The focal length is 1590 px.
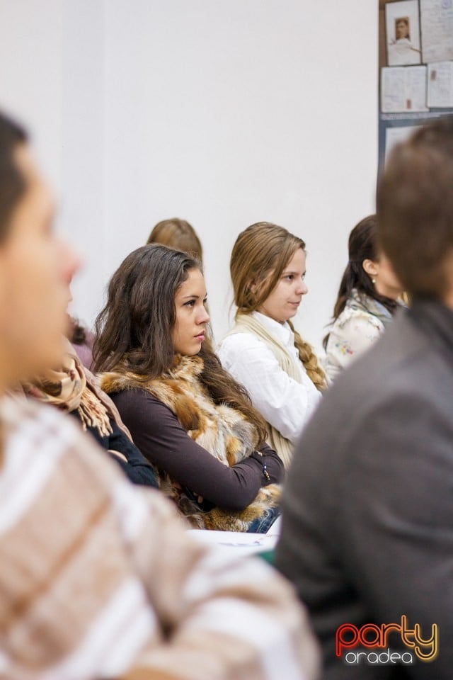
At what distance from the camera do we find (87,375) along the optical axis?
4361mm

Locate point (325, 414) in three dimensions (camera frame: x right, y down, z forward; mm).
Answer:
(121, 91, 1934)

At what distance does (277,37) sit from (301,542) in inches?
263

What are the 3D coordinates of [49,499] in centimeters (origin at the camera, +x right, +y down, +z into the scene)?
(-16, 15, 148)

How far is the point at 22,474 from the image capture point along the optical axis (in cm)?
148

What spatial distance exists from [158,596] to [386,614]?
17.3 inches

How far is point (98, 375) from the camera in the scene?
4.60 metres

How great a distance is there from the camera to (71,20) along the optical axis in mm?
7758

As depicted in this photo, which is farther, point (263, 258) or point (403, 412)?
point (263, 258)

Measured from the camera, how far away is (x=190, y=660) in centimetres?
140

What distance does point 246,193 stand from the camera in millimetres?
8546

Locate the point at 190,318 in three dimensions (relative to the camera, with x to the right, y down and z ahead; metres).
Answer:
(-0.11, -0.06, 4.79)

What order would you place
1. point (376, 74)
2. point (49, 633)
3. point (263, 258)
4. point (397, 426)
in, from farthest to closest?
point (376, 74)
point (263, 258)
point (397, 426)
point (49, 633)

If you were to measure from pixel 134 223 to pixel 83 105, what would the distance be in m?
0.84

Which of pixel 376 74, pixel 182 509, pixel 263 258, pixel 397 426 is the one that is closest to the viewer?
pixel 397 426

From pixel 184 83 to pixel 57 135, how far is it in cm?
135

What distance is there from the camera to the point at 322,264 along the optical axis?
27.4 feet

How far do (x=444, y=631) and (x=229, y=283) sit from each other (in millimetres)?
6762

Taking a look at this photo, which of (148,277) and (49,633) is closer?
(49,633)

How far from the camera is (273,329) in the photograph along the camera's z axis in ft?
20.0

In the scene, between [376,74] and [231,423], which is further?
[376,74]

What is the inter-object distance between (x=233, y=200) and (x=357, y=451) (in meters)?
6.80

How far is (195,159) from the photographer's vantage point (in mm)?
8679
